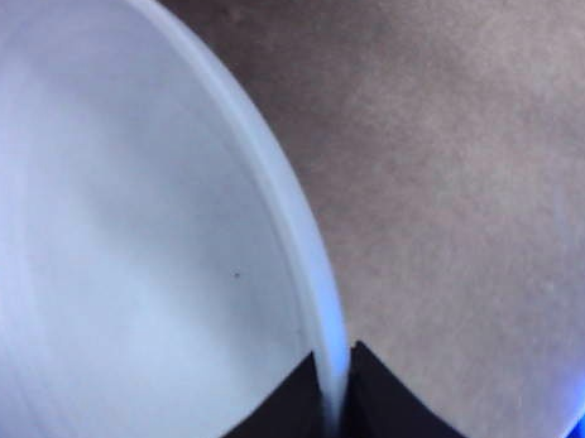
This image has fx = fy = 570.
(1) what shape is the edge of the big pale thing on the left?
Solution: its edge is curved, like part of a circle or oval.
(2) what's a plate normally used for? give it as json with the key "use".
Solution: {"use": "holding or serving food"}
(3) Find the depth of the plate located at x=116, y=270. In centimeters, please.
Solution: 19.3
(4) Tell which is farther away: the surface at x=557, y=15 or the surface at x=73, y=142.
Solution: surface at x=557, y=15
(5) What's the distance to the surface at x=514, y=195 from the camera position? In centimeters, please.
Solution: 26.2
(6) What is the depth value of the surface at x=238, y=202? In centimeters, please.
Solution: 15.5
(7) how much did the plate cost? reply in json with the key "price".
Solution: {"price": "can't tell from the photo"}
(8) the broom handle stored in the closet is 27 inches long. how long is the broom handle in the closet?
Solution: the broom handle is 27 inches long.
